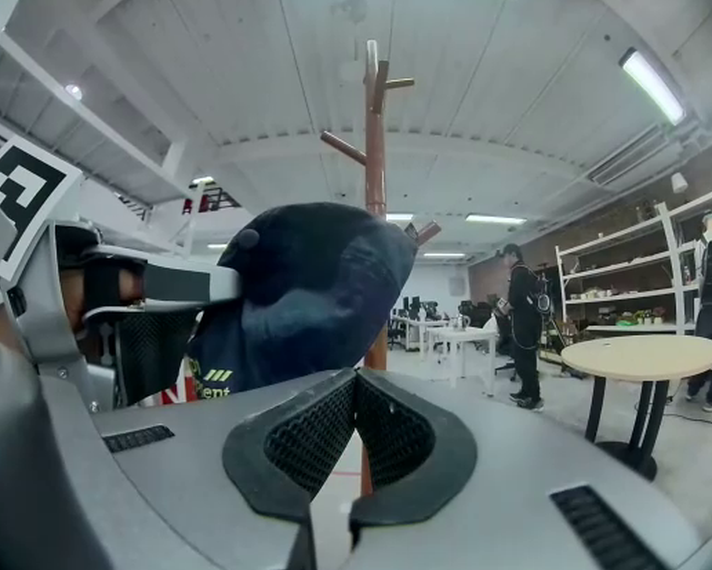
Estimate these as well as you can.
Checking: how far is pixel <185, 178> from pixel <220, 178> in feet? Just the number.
2.0
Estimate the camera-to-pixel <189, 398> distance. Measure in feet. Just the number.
3.8
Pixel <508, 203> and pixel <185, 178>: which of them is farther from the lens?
pixel <508, 203>
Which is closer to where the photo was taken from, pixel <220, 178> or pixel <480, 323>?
pixel <220, 178>
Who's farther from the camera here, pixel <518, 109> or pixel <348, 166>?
pixel <348, 166>
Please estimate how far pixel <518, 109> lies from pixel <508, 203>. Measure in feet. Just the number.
6.8
